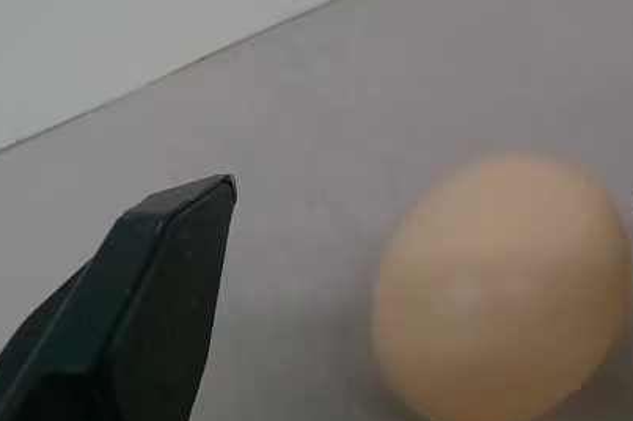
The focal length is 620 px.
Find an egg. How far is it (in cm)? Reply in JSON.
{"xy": [503, 289], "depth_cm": 9.2}
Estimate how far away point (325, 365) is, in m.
0.113
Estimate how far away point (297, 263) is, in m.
0.127
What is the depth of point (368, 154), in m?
0.144
